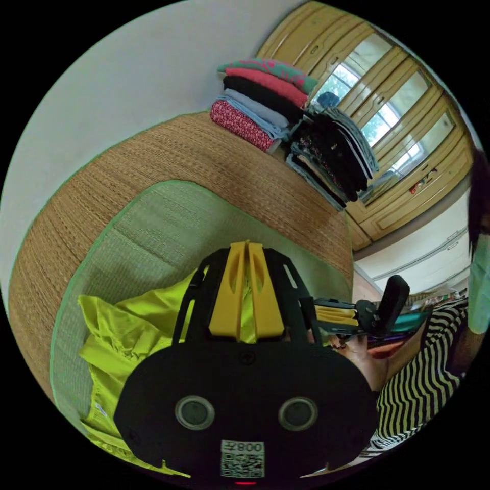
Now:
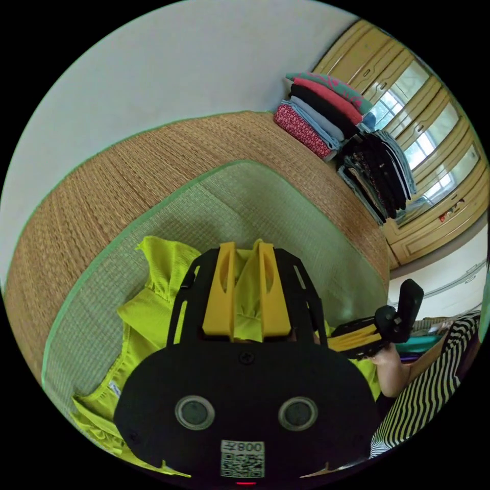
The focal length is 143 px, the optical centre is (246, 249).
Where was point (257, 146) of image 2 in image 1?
[181, 158]
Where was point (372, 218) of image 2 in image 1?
[329, 205]
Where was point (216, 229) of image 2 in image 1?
[131, 272]
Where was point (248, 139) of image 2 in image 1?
[173, 151]
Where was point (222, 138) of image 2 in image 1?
[144, 160]
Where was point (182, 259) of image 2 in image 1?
[101, 313]
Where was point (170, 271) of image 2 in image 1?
[97, 323]
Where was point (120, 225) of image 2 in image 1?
[64, 283]
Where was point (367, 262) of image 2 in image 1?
[321, 259]
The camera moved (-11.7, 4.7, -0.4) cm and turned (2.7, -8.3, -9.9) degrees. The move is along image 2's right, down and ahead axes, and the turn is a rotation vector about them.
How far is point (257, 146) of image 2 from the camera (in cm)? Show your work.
Same point in image 1: (181, 158)
Lens distortion: too large to triangulate
Depth ≈ 36.1 cm
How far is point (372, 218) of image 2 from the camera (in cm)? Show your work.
Same point in image 1: (329, 205)
Lens distortion: too large to triangulate
Depth ≈ 50.7 cm
